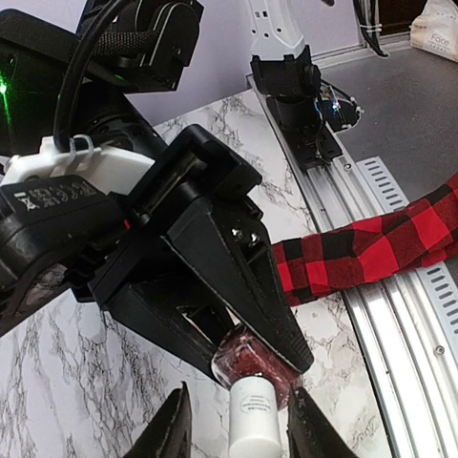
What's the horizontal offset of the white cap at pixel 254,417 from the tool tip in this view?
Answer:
4 mm right
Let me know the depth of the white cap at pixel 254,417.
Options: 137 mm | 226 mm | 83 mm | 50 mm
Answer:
83 mm
